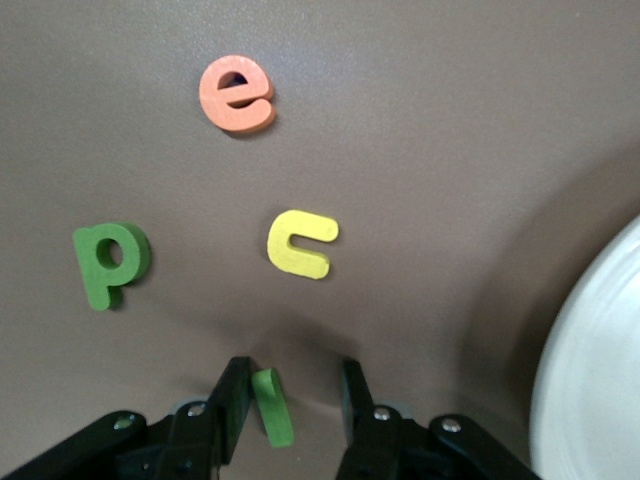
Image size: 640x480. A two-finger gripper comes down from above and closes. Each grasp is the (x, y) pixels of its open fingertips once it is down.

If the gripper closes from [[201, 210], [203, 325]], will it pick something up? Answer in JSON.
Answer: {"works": false, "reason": "misses"}

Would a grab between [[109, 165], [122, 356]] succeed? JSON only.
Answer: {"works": true}

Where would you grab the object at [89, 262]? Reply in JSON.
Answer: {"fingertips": [[61, 269], [176, 258]]}

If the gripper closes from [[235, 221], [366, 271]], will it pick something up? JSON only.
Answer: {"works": true}

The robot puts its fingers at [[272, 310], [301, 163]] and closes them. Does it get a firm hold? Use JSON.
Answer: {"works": true}

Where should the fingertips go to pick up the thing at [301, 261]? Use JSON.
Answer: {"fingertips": [[241, 228], [359, 255]]}

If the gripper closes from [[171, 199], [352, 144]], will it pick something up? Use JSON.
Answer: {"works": false, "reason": "misses"}

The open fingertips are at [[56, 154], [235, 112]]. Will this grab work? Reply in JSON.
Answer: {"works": false, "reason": "finger_hits_object"}

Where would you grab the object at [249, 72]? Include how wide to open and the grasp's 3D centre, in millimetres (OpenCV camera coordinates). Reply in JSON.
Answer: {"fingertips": [[196, 146], [283, 48]], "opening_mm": 47, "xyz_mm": [-30, -52, 140]}

